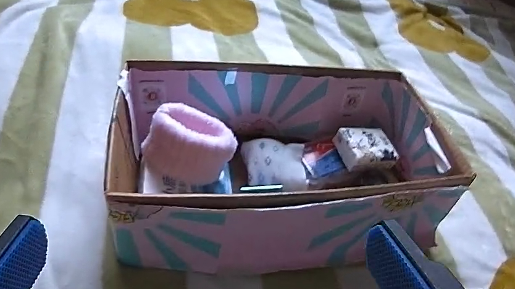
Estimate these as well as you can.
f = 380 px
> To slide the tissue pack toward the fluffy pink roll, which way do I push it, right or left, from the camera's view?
left
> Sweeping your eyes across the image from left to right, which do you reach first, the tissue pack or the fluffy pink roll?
the fluffy pink roll
